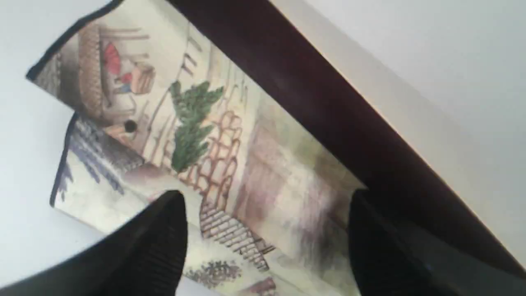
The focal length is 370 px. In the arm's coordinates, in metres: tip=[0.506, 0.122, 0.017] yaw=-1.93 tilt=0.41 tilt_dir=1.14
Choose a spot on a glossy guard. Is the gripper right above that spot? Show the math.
Glossy guard: pixel (328, 106)
Spot straight below the gripper: (282, 199)
Offset right in the picture ≈ 0.013 m
Offset up in the picture ≈ 0.035 m
Picture right, in the arm's axes = (cos(yaw), sin(yaw)) = (cos(-1.93), sin(-1.93)) = (-0.352, -0.936)
Picture up, in the arm's axes = (-sin(yaw), cos(yaw)) = (0.936, -0.352)
Move = offset right × picture right + offset up × picture up = 0.013 × (-0.352, -0.936) + 0.035 × (0.936, -0.352) = (0.028, -0.024) m
New position = tip + move = (0.506, 0.122) + (0.028, -0.024) = (0.534, 0.098) m
Distance to move = √(0.028² + (-0.024)²) = 0.037 m
Lined up (within 0.02 m)? 0.037 ≥ 0.02, so no
